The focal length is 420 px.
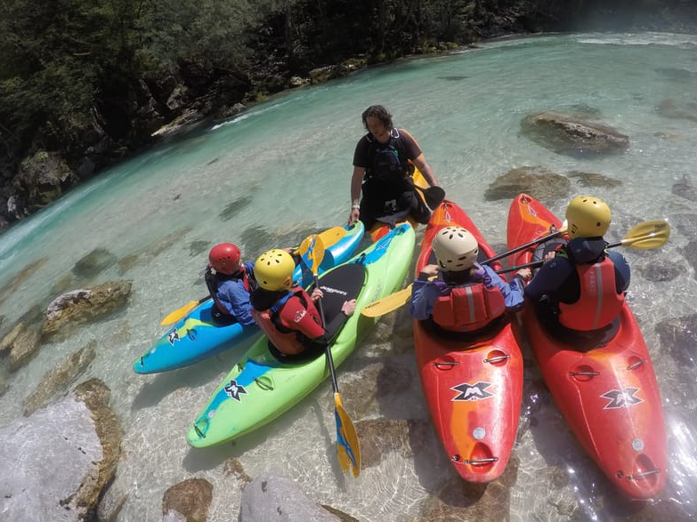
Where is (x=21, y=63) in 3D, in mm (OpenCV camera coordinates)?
(-13241, -8013, 17161)

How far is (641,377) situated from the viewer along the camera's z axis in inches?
107

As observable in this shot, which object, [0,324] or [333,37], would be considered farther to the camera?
[333,37]

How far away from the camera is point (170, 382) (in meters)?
4.32

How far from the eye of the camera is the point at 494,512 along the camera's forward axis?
8.61 ft

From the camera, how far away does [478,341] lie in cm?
311

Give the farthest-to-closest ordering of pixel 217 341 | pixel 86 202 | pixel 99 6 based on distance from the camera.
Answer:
pixel 99 6
pixel 86 202
pixel 217 341

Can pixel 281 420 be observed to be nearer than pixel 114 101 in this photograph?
Yes

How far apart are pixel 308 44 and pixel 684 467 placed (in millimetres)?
22310

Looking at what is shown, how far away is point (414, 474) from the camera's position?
2.96 metres

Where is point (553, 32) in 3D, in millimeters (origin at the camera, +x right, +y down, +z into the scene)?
(11133, -12427, 22707)

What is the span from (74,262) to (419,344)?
8111mm

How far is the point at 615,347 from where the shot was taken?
285 centimetres

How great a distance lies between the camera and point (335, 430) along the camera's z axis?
3412 millimetres

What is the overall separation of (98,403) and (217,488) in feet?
5.90

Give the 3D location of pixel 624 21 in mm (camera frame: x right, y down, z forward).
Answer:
(15578, -13507, 23543)

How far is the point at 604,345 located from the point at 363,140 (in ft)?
9.25

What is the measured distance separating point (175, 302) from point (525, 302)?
14.2 feet

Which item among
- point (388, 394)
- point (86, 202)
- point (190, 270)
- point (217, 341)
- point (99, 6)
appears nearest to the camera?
point (388, 394)

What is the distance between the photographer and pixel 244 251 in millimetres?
6361

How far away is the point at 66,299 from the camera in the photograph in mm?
6026

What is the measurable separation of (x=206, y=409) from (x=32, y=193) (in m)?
17.0

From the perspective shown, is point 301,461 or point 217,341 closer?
point 301,461
